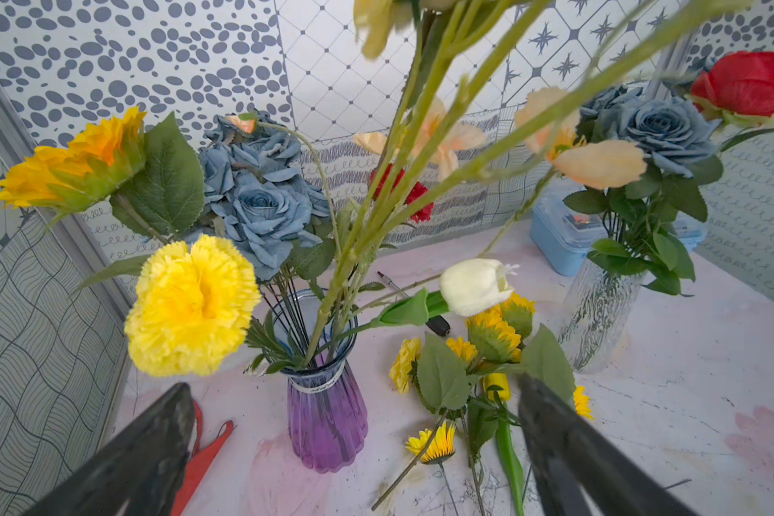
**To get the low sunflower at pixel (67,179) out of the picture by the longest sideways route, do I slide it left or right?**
right

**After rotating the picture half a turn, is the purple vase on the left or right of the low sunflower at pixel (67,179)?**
left

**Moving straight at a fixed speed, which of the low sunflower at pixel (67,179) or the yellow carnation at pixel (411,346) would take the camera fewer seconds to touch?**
the low sunflower

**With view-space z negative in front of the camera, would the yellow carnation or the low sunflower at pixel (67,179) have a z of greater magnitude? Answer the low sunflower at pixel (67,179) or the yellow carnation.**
the yellow carnation

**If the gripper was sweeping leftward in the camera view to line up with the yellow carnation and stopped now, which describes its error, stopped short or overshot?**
overshot

